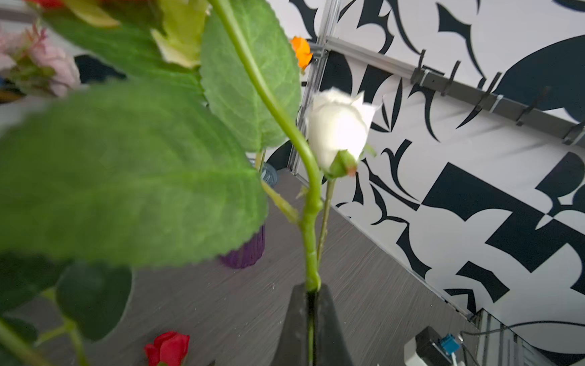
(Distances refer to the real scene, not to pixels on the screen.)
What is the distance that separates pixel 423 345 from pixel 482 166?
0.435 meters

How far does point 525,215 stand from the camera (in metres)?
0.469

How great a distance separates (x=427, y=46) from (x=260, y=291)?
0.667 m

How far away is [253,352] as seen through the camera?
422mm

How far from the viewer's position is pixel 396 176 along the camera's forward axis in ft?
2.147

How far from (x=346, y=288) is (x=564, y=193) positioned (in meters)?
0.490

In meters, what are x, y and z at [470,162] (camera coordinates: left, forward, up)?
(-0.435, 0.516, 0.046)

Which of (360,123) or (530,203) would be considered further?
(530,203)

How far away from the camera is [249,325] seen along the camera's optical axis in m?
0.453

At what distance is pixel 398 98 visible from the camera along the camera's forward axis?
0.595 m

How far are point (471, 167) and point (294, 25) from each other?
581mm

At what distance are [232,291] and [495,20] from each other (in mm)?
761

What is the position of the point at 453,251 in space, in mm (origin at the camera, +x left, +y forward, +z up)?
(-443, 598, -176)

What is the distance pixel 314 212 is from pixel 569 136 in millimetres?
584

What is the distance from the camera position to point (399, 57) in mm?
566

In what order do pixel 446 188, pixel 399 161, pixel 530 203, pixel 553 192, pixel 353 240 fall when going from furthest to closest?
pixel 353 240, pixel 399 161, pixel 446 188, pixel 530 203, pixel 553 192

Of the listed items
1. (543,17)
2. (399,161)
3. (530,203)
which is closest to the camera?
(543,17)

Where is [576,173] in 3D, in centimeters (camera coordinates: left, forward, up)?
(-55.7, 39.8, 1.7)

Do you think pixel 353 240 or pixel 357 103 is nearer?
pixel 357 103

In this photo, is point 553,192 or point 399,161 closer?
point 553,192

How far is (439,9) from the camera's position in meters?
0.483

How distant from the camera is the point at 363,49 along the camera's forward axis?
0.609 metres

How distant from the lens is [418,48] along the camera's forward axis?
53.2 cm
